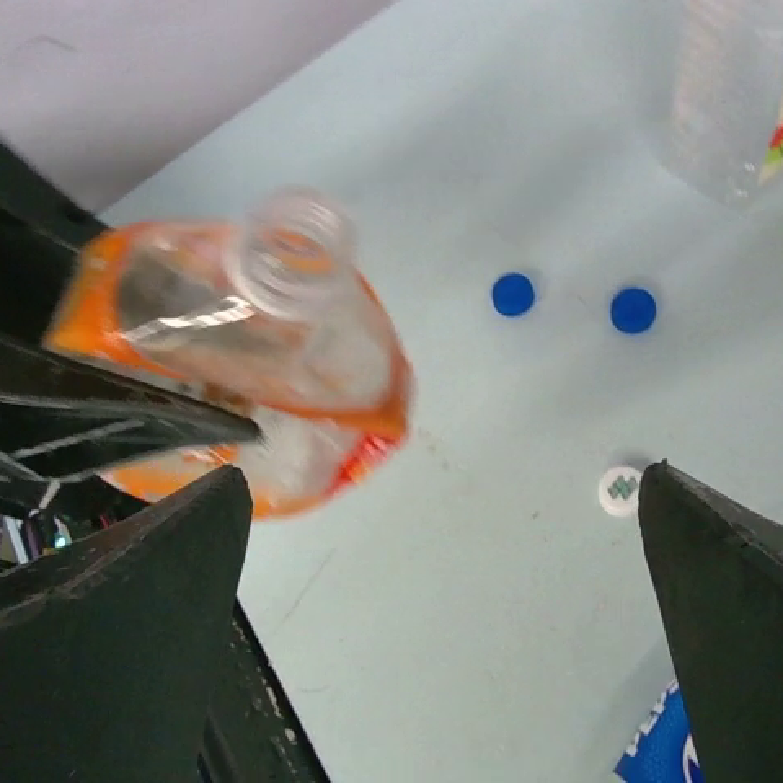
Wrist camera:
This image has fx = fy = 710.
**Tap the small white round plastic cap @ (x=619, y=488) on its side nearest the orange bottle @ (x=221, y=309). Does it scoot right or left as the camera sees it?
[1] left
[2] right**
[2]

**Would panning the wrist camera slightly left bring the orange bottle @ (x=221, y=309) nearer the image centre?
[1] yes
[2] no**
[1]

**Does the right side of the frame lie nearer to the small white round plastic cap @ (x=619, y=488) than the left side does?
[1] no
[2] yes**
[2]

